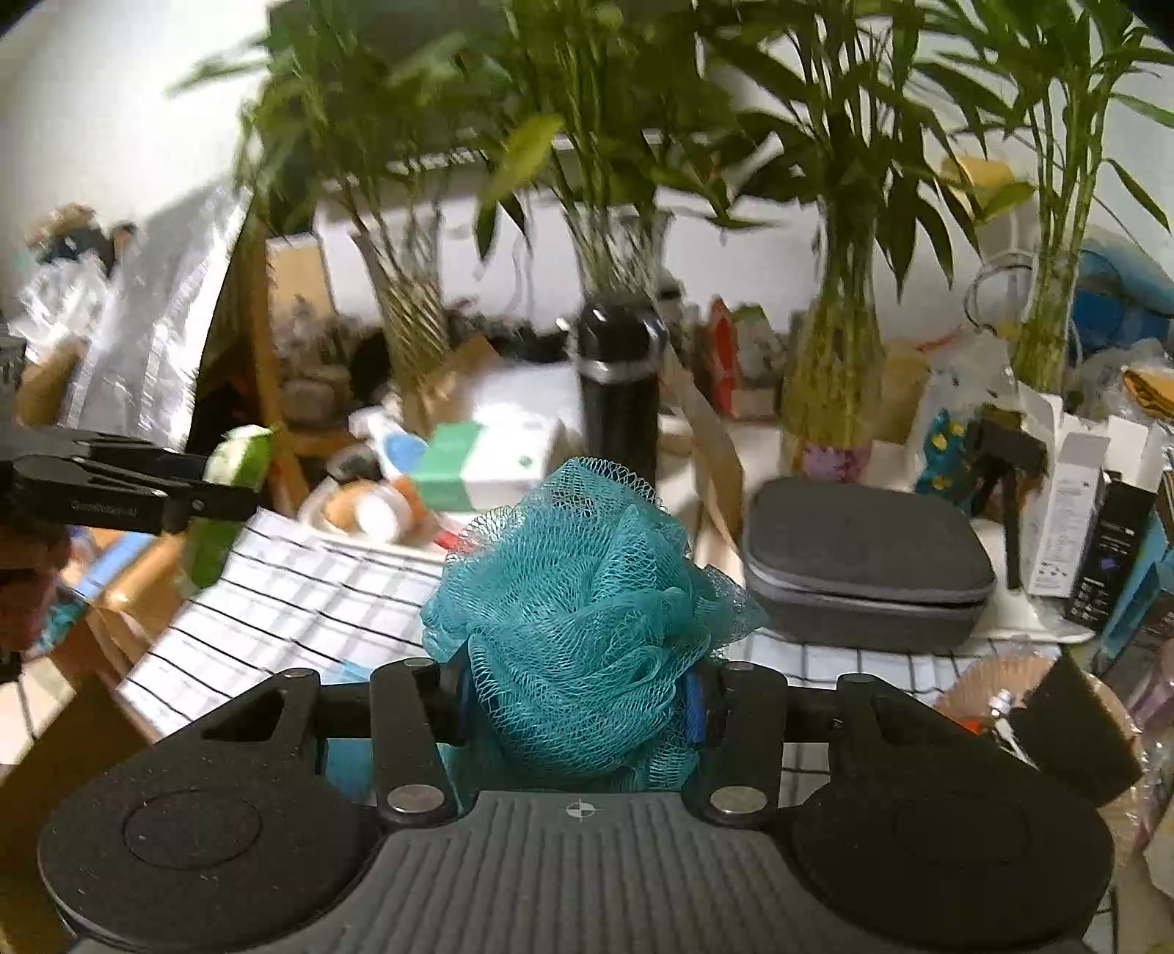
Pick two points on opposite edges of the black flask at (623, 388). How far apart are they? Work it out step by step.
Actual size ~ 5.9 cm
Endpoints: (580, 386), (658, 391)
Apparent size = sqrt((658 - 580)**2 + (391 - 386)**2) = 78 px
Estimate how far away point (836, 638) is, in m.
0.39
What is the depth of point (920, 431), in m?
0.50
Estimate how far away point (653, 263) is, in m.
0.47
